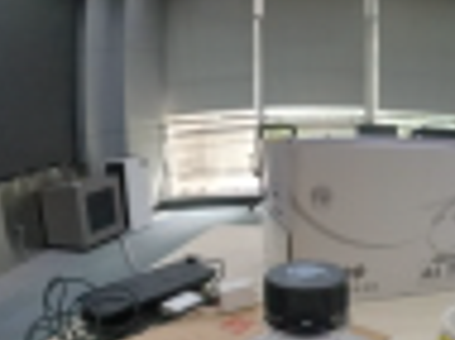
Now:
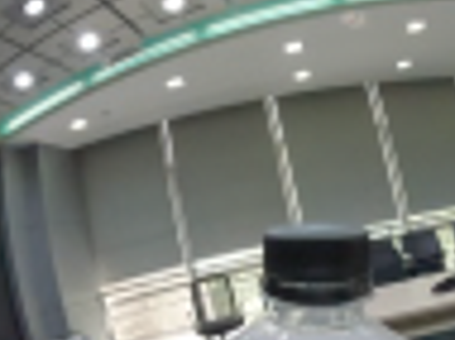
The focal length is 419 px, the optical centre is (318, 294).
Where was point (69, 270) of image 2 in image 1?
[137, 96]
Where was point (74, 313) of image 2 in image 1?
[135, 137]
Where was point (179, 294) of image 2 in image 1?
[243, 136]
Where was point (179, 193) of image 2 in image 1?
[262, 43]
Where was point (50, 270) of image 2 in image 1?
[119, 94]
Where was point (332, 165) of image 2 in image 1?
[419, 51]
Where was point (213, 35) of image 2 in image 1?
out of view
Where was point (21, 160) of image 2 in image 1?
out of view
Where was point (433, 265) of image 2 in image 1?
out of view
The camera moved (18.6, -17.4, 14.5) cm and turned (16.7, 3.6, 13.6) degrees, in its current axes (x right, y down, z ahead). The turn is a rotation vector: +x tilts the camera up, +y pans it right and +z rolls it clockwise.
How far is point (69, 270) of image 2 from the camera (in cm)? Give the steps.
In image 1: (137, 96)
Lens distortion: too large to triangulate
Estimated depth ≈ 414.6 cm
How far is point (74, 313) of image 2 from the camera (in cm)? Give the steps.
In image 1: (135, 137)
Lens distortion: too large to triangulate
Estimated depth ≈ 409.1 cm
